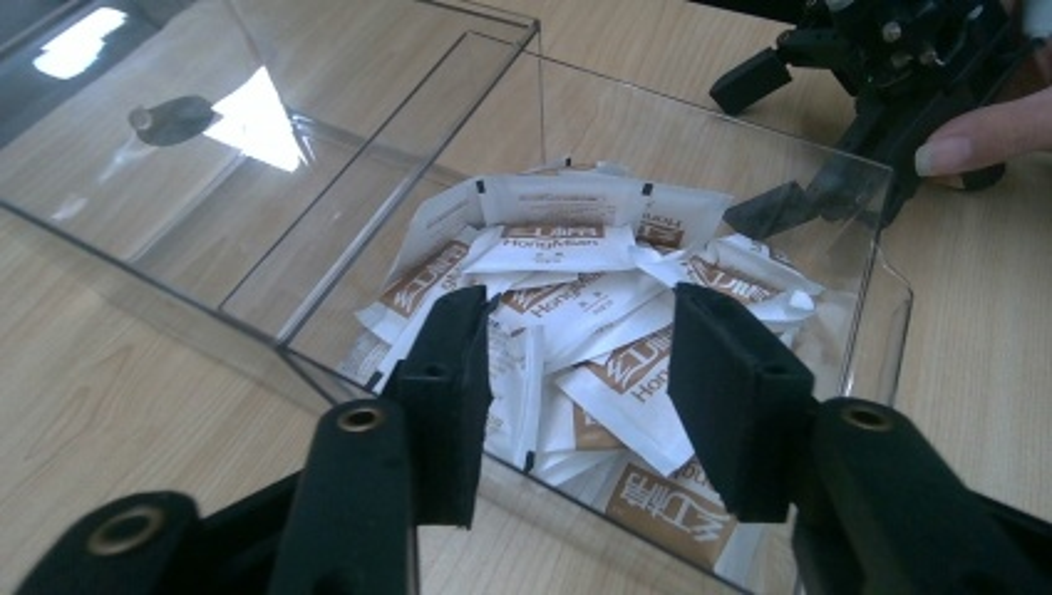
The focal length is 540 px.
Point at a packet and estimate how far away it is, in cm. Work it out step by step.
Pixel: (566, 249)
Edges: (472, 249), (633, 246)
Span in pixels = √((633 − 472)² + (249 − 246)²) = 161 px
Real span ≈ 6.5 cm
Depth = focal length × real span ÷ span in pixels = 540 × 6.5 ÷ 161 = 21.8 cm
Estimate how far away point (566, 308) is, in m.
0.197
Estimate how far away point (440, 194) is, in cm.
20.1
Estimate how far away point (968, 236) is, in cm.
27.9
